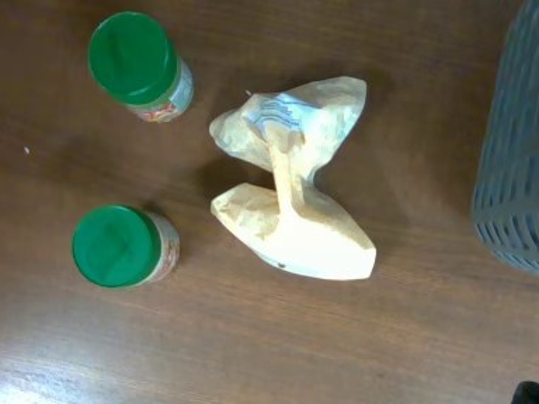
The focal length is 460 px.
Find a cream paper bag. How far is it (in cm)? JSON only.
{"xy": [285, 132], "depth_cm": 36.5}
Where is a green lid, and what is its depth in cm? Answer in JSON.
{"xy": [132, 49], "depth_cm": 35.3}
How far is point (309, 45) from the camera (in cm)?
42.5
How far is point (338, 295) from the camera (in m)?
0.42
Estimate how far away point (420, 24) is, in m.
0.42
